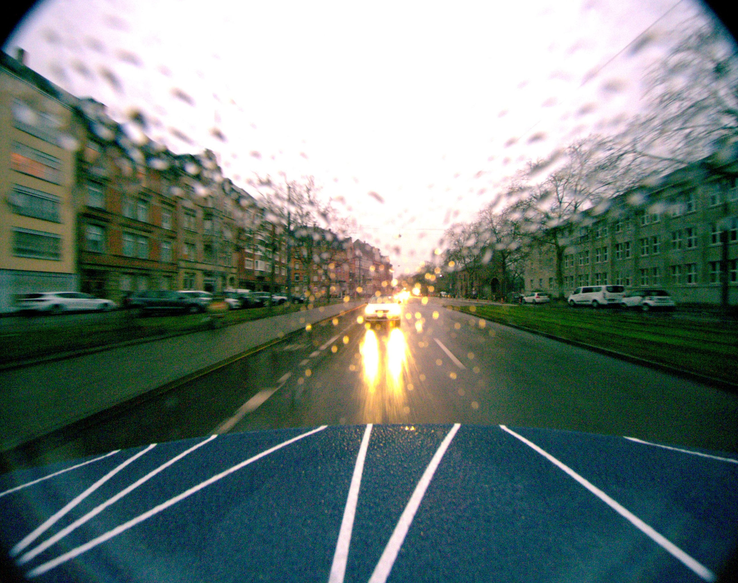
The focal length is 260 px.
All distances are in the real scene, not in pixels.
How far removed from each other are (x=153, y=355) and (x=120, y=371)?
3.87 feet

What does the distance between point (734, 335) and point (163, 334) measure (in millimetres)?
17437

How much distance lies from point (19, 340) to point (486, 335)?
13.4 meters

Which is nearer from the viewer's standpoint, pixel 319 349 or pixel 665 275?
pixel 319 349

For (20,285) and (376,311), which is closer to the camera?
(376,311)

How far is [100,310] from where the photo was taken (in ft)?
59.1

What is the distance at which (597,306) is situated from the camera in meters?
22.8

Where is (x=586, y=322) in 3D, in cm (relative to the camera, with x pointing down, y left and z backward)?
(121, -932, -1116)

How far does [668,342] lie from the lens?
7091 mm

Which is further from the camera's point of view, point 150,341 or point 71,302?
point 71,302

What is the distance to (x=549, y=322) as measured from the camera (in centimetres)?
1136

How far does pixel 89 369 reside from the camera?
5.12m

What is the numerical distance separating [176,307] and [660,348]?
18.9 metres

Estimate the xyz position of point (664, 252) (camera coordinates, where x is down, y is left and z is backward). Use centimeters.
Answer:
(-441, -3098, -2726)

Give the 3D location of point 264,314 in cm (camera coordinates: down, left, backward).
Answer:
(119, 624, -1525)

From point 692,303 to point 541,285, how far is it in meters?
26.2

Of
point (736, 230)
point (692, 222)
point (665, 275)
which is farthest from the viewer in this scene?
point (665, 275)

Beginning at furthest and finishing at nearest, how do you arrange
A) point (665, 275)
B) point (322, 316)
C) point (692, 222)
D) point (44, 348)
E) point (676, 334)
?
1. point (665, 275)
2. point (692, 222)
3. point (322, 316)
4. point (676, 334)
5. point (44, 348)

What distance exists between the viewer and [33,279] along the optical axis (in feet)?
57.0

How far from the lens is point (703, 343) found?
270 inches

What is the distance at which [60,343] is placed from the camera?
6.45 meters

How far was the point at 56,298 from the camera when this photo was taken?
51.4 feet

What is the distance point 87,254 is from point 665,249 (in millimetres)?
53730
